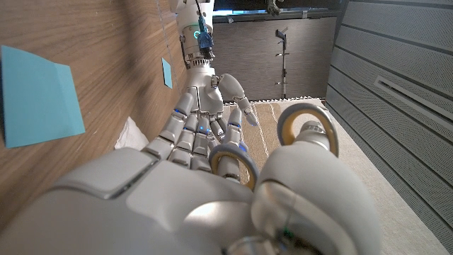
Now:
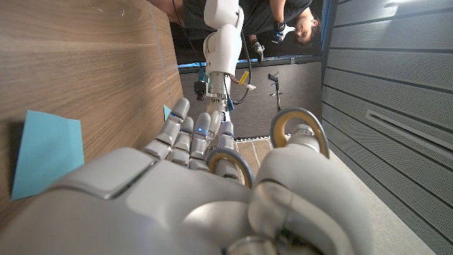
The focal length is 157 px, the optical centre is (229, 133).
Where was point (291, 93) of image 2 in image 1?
[299, 54]
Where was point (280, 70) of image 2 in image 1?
[290, 26]
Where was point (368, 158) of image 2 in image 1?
[367, 126]
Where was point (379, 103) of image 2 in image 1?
[392, 69]
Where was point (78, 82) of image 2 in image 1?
[59, 18]
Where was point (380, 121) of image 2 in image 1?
[388, 89]
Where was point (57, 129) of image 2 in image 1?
[44, 74]
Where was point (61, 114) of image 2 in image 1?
[46, 56]
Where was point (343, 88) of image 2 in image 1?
[356, 51]
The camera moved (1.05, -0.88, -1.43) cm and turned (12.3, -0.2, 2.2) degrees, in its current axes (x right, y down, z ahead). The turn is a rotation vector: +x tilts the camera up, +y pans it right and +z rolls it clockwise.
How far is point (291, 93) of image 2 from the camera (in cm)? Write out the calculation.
In image 1: (299, 54)
Lens distortion: small, but non-square pixels can throw off triangulation
Depth by eye ≈ 206.6 cm
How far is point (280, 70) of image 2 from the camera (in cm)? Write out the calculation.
In image 1: (290, 26)
Lens distortion: small, but non-square pixels can throw off triangulation
Depth by eye ≈ 199.6 cm
